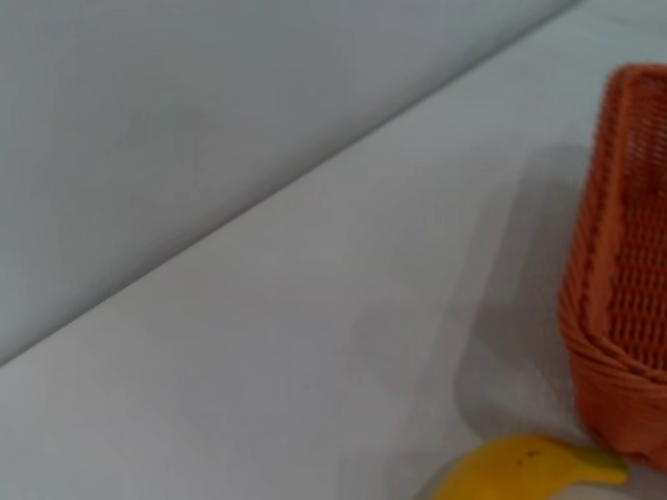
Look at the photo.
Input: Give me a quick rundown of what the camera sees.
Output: A pale, mostly empty surface meets a plain light grey wall-like area along a diagonal line. A woven basket is cut off at the right edge, and a banana pokes in from the bottom near it. The view is a bit blurry, with soft shadows beside the basket.
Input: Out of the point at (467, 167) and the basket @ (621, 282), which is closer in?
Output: the basket @ (621, 282)
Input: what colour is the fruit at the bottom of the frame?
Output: Yellow
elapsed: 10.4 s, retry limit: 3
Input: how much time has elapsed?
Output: 10.4 s have elapsed.
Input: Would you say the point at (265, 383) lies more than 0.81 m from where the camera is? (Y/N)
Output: N
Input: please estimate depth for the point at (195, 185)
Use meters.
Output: ~0.439 m
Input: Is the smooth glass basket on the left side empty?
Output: The basket is woven rather than smooth glass, and it's on the right side, with only part of its inside in view.
